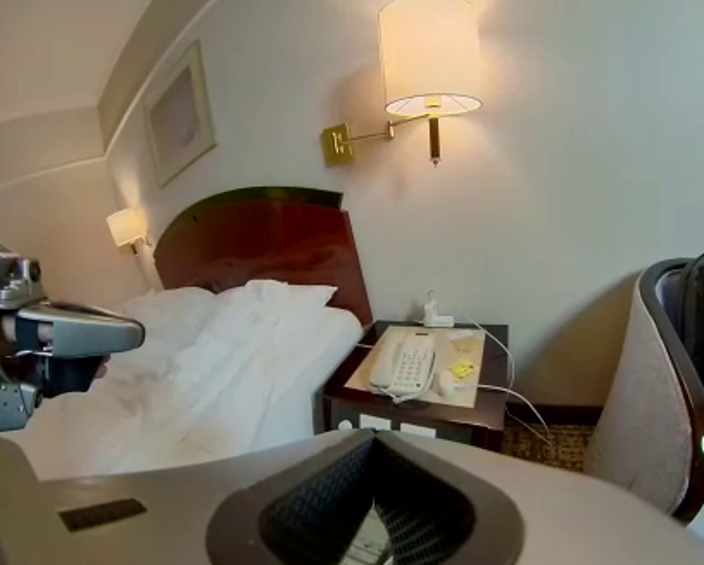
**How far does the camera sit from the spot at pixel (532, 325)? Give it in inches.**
30.2 in.

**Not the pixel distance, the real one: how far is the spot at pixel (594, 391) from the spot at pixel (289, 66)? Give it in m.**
It's about 1.710 m.

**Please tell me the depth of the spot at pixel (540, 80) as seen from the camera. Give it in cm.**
Depth: 50.9 cm.

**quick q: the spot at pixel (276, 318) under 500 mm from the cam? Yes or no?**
no

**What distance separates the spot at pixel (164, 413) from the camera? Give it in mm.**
The depth is 518 mm.

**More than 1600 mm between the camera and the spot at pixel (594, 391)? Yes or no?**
no

